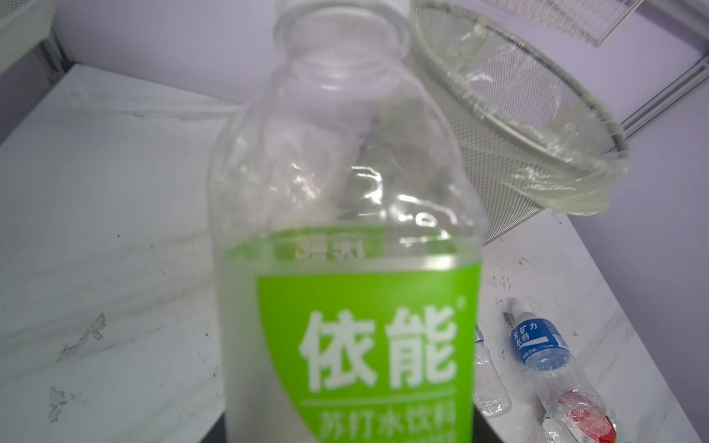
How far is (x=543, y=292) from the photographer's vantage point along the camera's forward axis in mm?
533

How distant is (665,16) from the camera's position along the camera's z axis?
47.3 cm

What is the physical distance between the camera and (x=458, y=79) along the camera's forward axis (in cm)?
19.7

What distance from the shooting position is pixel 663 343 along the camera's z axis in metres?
0.575

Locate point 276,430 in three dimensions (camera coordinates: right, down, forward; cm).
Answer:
(-1.2, 3.0, 4.1)

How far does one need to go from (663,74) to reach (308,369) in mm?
908

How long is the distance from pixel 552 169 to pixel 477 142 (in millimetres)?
59

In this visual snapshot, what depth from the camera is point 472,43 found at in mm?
358

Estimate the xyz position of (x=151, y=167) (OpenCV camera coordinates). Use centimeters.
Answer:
(-30.3, -7.6, 39.4)

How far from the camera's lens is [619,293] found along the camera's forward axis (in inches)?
25.82

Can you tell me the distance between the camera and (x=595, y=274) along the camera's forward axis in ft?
2.046

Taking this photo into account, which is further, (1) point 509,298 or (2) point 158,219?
(1) point 509,298

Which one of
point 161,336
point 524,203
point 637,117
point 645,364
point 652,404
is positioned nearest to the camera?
point 524,203

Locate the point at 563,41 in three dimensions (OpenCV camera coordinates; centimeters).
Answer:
(39.8, -32.0, 50.4)

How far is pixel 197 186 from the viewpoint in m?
0.402

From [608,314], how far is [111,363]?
0.836 meters

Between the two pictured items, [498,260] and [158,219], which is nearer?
[158,219]

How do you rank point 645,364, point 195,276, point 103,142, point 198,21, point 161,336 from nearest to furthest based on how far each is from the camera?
point 161,336 → point 195,276 → point 103,142 → point 198,21 → point 645,364

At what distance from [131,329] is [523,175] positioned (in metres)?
0.412

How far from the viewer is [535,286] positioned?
53.4 cm

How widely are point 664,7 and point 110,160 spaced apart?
0.923 metres

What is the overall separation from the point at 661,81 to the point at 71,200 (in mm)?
1089

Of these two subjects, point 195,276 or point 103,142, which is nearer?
point 195,276
